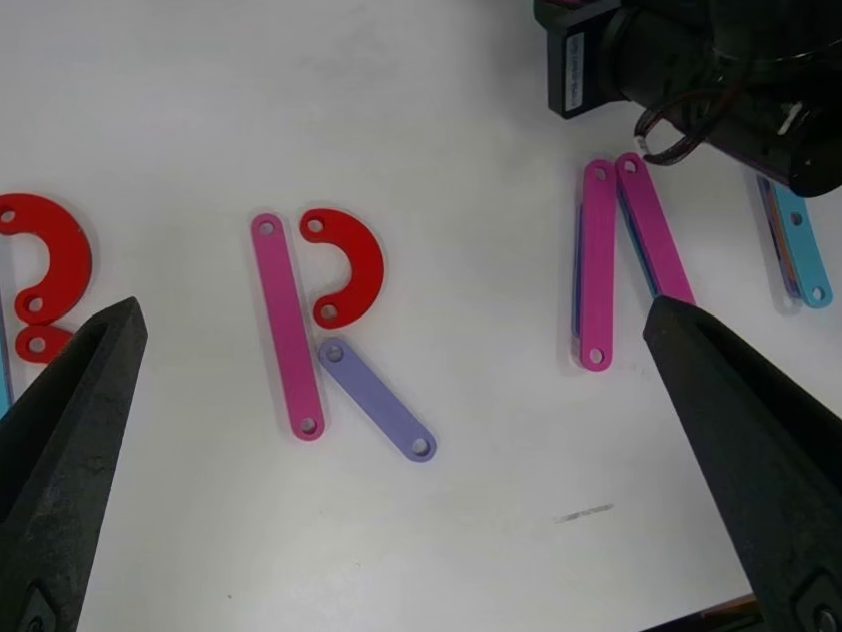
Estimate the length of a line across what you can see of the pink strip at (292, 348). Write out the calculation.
Physical span ≈ 13.0 cm
Edge pixels: (265, 215), (312, 440)
Span in the image = sqrt((312 - 265)^2 + (440 - 215)^2) = 230 px
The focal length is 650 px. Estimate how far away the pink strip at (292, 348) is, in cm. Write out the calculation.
Depth = focal length * physical span / span in the image = 650 * 13.0 / 230 = 36.7 cm
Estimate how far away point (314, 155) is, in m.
0.381
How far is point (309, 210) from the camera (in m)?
0.376
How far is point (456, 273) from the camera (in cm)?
38.5
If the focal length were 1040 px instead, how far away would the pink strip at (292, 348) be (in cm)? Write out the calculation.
Depth = focal length * physical span / span in the image = 1040 * 13.0 / 230 = 58.8 cm
